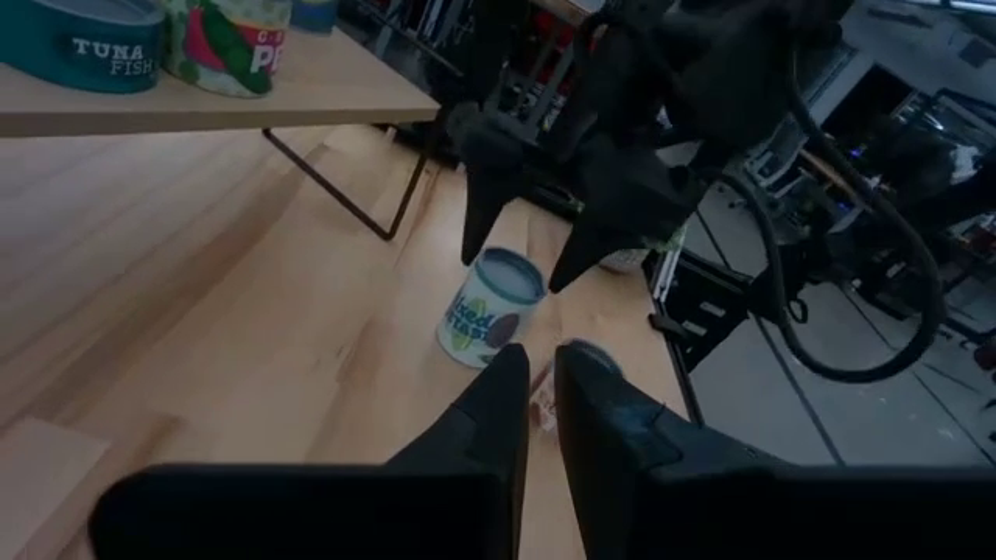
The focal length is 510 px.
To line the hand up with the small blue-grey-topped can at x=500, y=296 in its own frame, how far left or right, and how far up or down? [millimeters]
left 12mm and down 85mm
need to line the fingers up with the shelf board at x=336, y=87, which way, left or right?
left
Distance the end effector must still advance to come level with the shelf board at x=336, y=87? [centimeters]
28.9cm
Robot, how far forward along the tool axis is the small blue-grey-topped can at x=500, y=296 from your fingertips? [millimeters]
262mm
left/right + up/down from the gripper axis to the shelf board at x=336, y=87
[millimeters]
left 129mm and up 65mm
